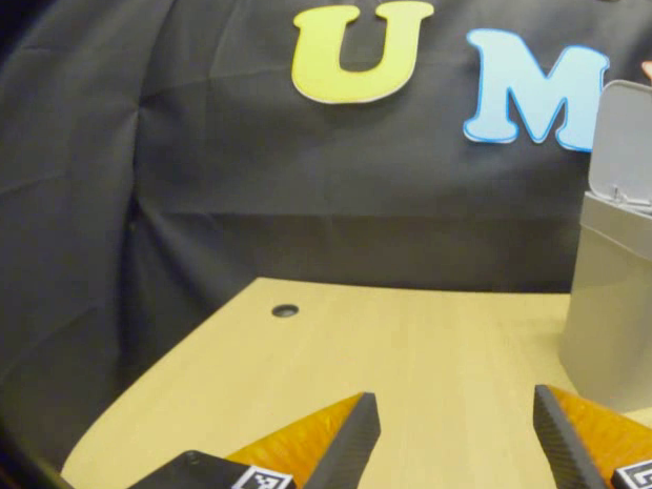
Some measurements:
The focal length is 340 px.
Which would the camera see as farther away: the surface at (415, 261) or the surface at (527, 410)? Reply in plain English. Of the surface at (415, 261) and the surface at (527, 410), the more remote from the camera is the surface at (415, 261).
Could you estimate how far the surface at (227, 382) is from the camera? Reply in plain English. The surface at (227, 382) sits 49.9 cm from the camera.
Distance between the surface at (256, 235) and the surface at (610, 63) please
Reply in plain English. The surface at (610, 63) lies at a distance from the surface at (256, 235) of about 103.8 cm.
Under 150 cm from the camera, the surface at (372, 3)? Yes
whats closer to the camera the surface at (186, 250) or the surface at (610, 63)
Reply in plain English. In the comparison between the surface at (186, 250) and the surface at (610, 63), the closer to the camera is the surface at (610, 63).
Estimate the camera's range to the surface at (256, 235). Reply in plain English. Along the camera's viewing axis, the surface at (256, 235) is 89.6 cm out.
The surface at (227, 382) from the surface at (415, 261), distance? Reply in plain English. Between the surface at (227, 382) and the surface at (415, 261), the distance is 51.5 cm.
